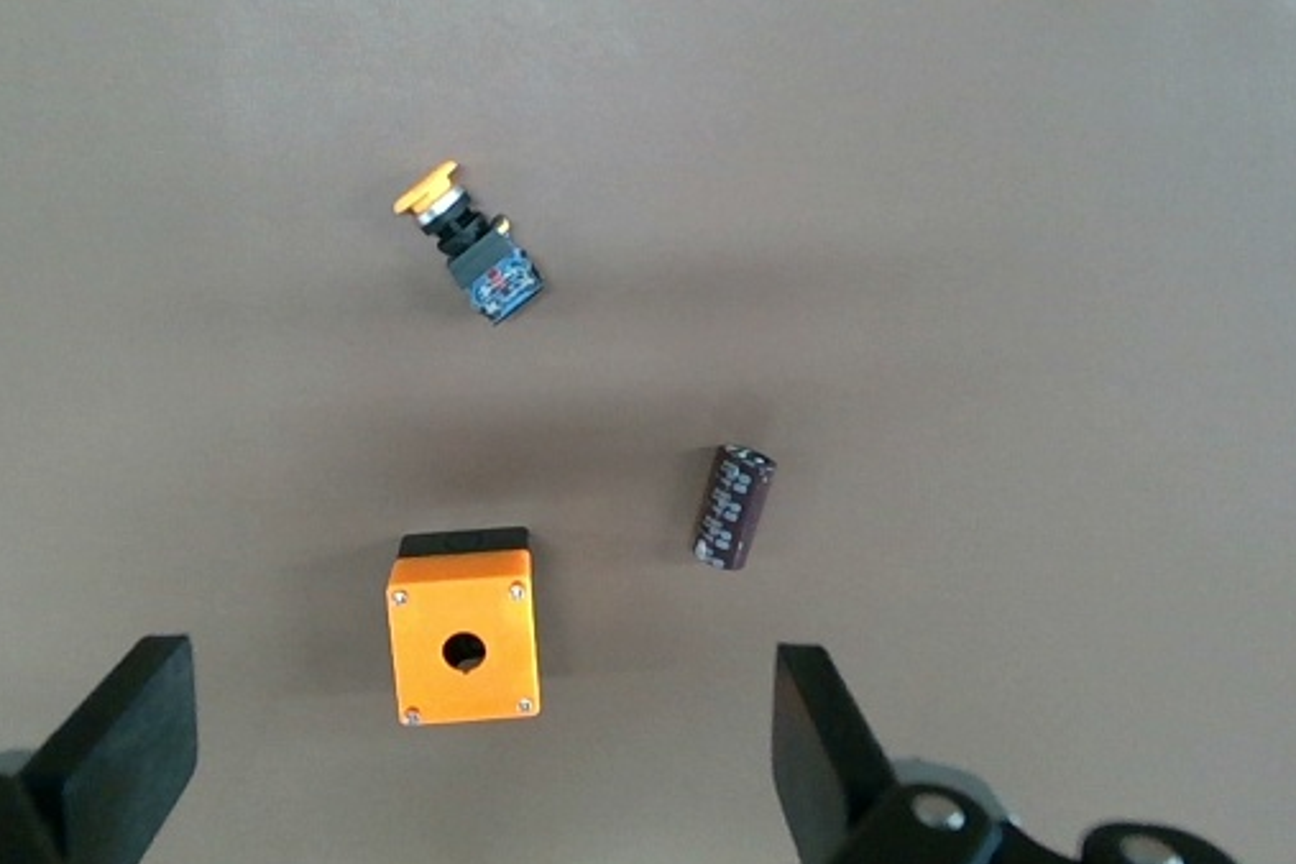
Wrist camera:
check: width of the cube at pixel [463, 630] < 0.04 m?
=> no
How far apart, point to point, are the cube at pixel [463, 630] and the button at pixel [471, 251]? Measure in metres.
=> 0.189 m
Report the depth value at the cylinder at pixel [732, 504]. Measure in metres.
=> 0.527 m
